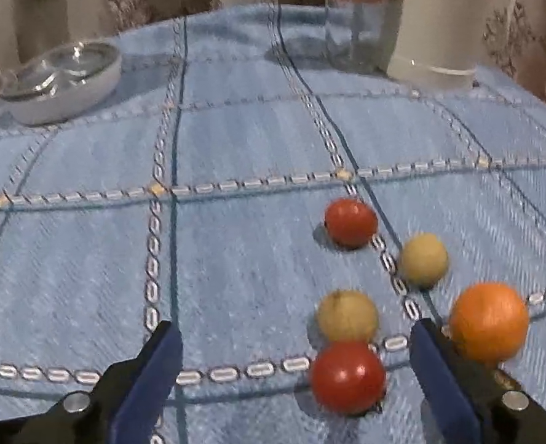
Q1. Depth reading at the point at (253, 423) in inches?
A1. Around 5.4 inches

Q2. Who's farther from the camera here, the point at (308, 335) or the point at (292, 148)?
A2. The point at (292, 148)

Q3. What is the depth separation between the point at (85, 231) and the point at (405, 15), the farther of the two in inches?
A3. Around 5.7 inches

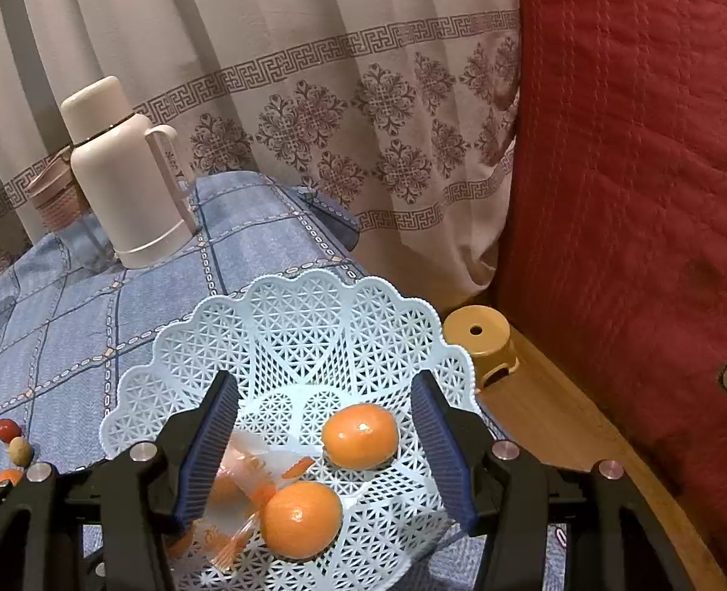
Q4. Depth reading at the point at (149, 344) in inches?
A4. Around 12.1 inches

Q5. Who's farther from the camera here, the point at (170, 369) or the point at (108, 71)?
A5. The point at (108, 71)

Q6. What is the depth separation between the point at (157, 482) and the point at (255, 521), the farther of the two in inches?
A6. Around 3.6 inches

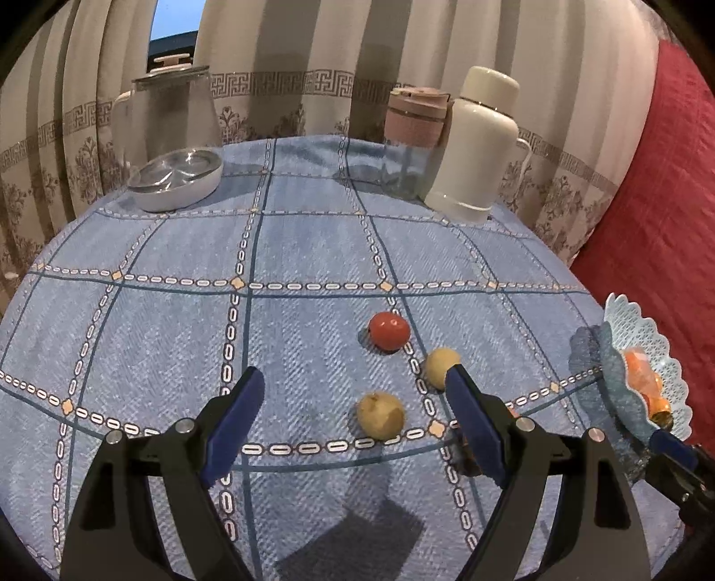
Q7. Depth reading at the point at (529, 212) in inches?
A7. Around 27.1 inches

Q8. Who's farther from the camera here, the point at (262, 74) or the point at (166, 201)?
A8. The point at (262, 74)

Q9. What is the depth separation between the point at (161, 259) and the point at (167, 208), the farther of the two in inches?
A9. Around 2.8 inches

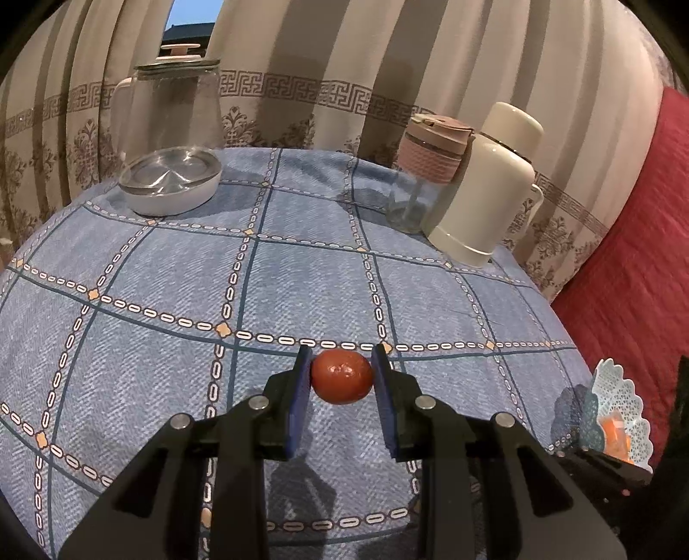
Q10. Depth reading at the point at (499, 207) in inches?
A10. Around 12.1 inches

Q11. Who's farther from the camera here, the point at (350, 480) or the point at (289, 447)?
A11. The point at (350, 480)

